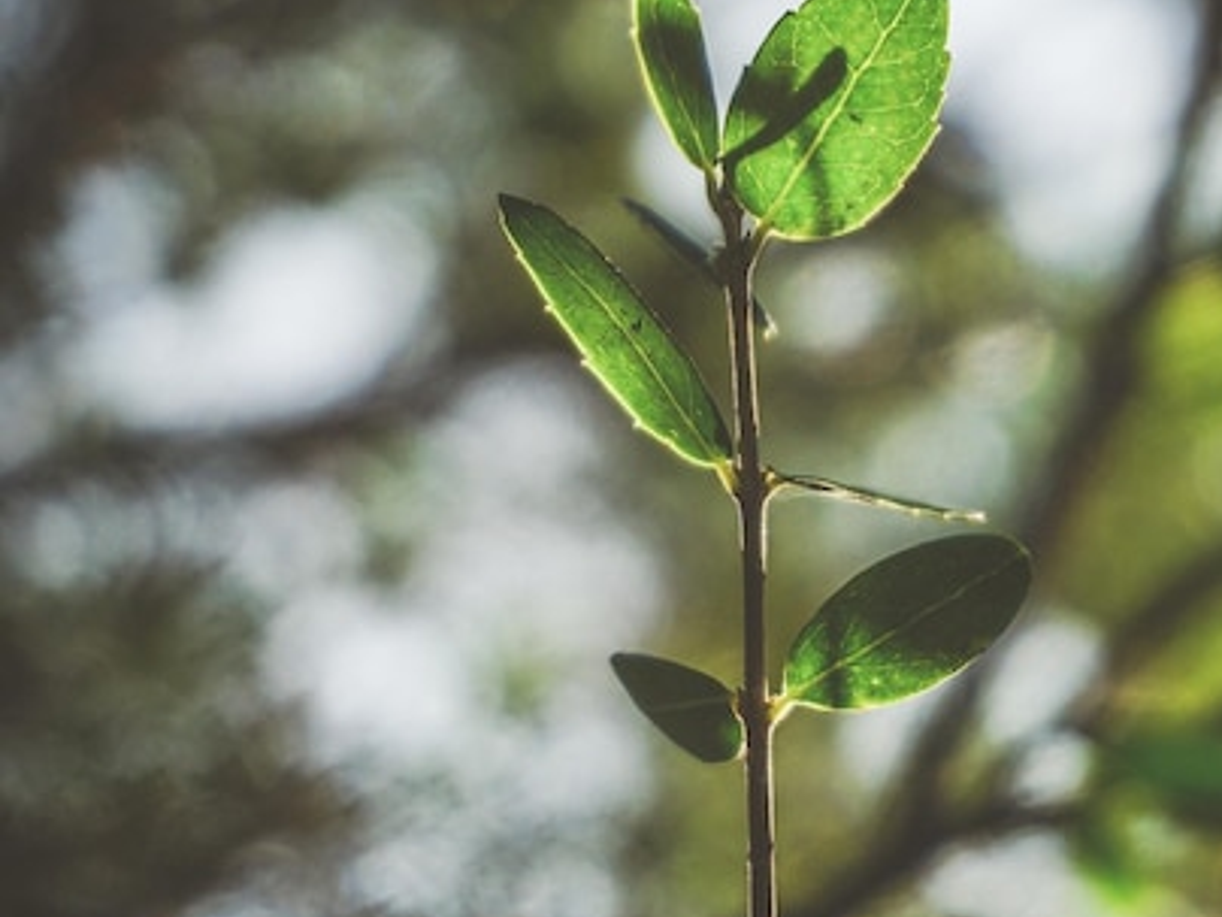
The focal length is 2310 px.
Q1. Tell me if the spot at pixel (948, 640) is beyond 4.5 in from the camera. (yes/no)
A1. yes

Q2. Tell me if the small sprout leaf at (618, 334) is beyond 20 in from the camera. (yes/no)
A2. no

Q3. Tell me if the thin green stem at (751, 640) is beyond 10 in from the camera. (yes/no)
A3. no

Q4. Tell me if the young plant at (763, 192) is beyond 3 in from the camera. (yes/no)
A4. yes

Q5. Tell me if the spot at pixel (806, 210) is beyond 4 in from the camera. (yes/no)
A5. yes

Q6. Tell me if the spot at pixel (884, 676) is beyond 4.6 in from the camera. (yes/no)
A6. yes

